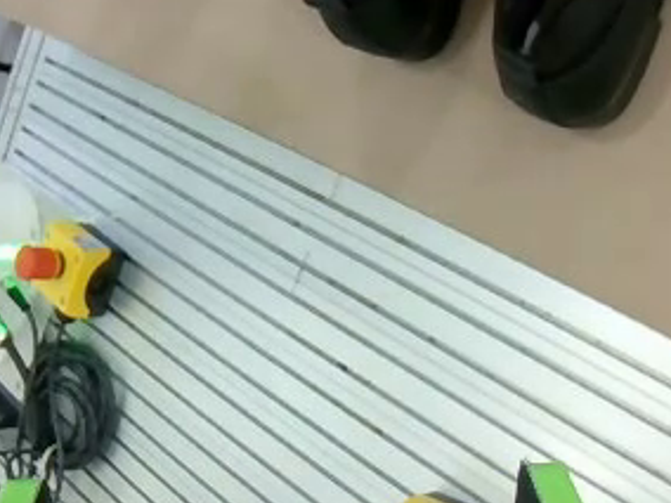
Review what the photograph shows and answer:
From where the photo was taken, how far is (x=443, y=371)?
0.673 metres

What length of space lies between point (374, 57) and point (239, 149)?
0.272 meters

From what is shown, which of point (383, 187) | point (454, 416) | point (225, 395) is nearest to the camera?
point (383, 187)

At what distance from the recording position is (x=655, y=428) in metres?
0.575

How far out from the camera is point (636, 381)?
0.585m

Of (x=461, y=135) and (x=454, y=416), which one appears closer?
(x=461, y=135)

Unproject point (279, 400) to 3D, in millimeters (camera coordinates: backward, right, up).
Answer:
(-765, -49, -134)

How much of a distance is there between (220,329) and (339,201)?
0.577ft

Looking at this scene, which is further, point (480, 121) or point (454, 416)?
point (454, 416)

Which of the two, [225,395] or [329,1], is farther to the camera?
[225,395]

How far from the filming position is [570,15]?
1.478 ft

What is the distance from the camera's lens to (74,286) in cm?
84.8

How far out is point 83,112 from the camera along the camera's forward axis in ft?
3.078

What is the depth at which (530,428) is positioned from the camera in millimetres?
629

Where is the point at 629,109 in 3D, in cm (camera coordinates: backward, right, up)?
(-46.1, 16.6, 7.9)

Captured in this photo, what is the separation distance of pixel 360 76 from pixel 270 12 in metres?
0.096

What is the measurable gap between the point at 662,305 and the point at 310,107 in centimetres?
27.2

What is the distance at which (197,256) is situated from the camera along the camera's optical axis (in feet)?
2.719

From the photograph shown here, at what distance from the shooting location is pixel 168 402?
84.5cm

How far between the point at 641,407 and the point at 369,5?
1.109 feet

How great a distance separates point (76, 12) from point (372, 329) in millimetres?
386

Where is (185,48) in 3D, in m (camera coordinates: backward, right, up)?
(-0.657, -0.117, 0.160)

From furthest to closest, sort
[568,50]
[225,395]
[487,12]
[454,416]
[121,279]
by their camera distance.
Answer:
1. [121,279]
2. [225,395]
3. [454,416]
4. [487,12]
5. [568,50]
